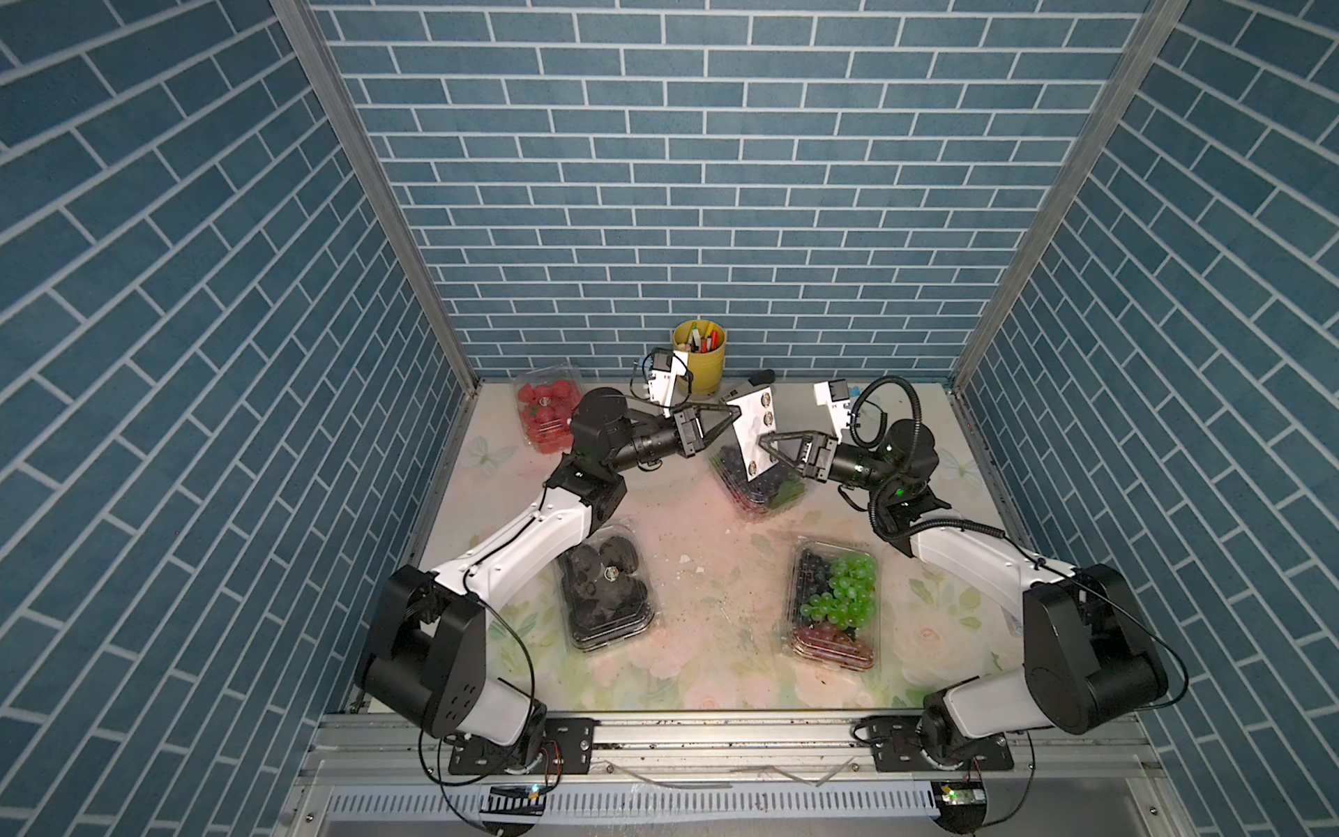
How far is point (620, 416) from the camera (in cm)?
59.5
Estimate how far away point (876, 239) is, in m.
0.995
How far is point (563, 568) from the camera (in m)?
0.871
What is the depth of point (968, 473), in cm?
108.2
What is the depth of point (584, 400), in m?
0.609
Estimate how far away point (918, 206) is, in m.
0.948
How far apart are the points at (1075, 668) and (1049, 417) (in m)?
0.665
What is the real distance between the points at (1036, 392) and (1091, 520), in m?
0.263
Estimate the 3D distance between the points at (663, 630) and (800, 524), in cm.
32.8
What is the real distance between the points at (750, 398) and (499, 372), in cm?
78.0
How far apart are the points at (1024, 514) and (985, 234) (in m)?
0.567
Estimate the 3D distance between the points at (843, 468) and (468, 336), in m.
0.903
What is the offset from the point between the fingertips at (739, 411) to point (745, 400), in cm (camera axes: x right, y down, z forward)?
0.8, -1.5, 0.7
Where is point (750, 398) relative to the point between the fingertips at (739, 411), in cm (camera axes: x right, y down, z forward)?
1.6, -1.8, 1.0
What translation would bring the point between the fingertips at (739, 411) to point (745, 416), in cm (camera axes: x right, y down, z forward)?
1.0, 0.7, 2.3
